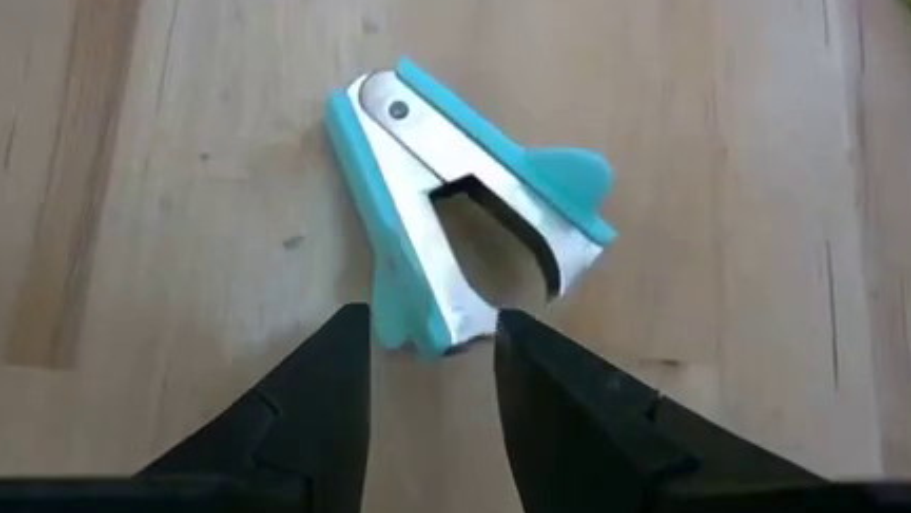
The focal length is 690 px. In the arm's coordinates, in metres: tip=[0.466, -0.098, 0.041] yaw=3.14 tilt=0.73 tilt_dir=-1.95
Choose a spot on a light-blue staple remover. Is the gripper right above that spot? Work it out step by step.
Light-blue staple remover: at (420, 148)
Where the gripper would land: (432, 338)
Offset right in the picture ≈ 0.000 m
Offset up in the picture ≈ 0.034 m
Picture right, in the arm's axes = (cos(yaw), sin(yaw)) = (cos(3.14), sin(3.14)) = (-1.000, 0.002)
Picture up, in the arm's axes = (-sin(yaw), cos(yaw)) = (-0.002, -1.000)
Move = offset right × picture right + offset up × picture up = 0.000 × (-1.000, 0.002) + 0.034 × (-0.002, -1.000) = (0.000, -0.034) m
Target = tip + move = (0.466, -0.098) + (0.000, -0.034) = (0.466, -0.132) m
Distance to move = √(0.000² + (-0.034)²) = 0.034 m
Lined up (within 0.02 m)? 0.034 ≥ 0.02, so no
